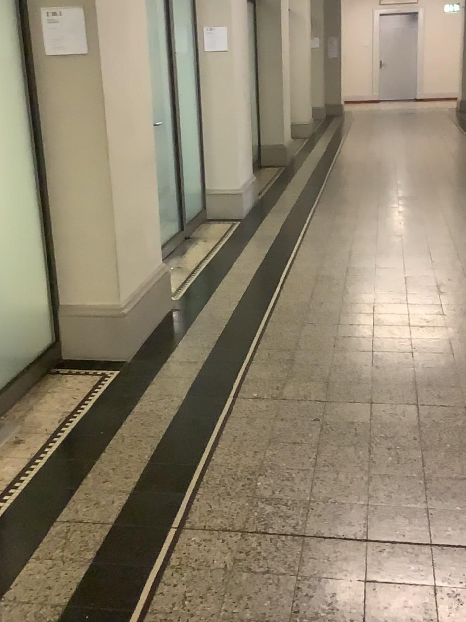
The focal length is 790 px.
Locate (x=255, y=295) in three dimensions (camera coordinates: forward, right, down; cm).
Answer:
(495, 14, -10)

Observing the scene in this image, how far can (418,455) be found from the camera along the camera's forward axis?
303 cm

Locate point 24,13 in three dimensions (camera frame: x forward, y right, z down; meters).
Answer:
(3.62, -0.97, -1.39)

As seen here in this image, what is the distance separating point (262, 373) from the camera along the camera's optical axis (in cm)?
384

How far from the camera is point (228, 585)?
238 cm

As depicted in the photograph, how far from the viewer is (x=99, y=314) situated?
160 inches

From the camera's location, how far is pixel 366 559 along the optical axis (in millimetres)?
2449

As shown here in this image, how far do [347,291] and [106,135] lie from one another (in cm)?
189

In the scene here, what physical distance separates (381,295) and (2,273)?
2.32 meters

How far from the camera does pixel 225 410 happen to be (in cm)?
348

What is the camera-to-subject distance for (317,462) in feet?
9.92

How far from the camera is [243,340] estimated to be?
4.27 metres

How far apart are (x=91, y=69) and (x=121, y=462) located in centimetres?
187

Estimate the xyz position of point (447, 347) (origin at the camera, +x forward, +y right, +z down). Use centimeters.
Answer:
(403, 110, 19)

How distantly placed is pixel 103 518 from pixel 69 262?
1.66 meters

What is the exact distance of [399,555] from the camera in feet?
8.06
